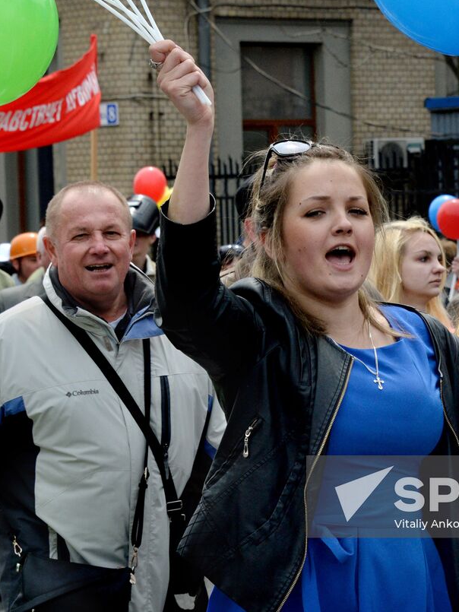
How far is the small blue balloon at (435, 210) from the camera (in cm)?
1100.4
